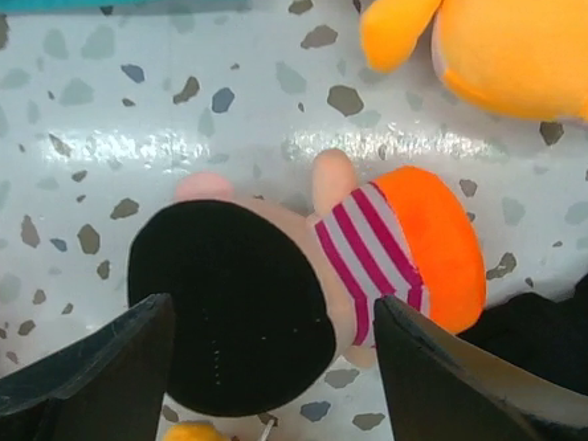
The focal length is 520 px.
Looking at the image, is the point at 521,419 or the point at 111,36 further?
the point at 111,36

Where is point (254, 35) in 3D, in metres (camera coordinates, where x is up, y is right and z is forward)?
(0.106, -0.023, 0.303)

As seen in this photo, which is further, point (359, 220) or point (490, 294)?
point (490, 294)

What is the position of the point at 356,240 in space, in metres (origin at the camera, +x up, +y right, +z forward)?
(-0.009, 0.028, 0.235)

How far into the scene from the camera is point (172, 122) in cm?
31.1

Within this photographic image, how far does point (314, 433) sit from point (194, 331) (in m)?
0.133

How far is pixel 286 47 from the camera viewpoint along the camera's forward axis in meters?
0.302

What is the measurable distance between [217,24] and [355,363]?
0.685ft

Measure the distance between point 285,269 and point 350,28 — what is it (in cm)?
15.0

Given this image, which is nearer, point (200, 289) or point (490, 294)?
point (200, 289)

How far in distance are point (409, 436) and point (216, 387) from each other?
0.137 m

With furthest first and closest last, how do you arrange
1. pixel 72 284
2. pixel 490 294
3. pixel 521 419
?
pixel 72 284
pixel 490 294
pixel 521 419

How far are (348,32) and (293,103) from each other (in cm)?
5.0

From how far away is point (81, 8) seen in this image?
0.313m

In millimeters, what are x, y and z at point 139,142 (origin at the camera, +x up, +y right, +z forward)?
(47, -93, 314)

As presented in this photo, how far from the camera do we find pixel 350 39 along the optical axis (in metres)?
0.298

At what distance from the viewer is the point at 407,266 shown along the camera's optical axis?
229mm

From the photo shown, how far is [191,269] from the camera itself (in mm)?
229

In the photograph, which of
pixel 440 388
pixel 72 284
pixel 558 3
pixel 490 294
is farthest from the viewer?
pixel 72 284

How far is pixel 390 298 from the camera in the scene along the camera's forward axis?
0.139 m

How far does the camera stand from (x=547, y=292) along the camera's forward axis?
294 mm

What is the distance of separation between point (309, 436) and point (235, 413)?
9.1 cm

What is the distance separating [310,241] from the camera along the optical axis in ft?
0.794
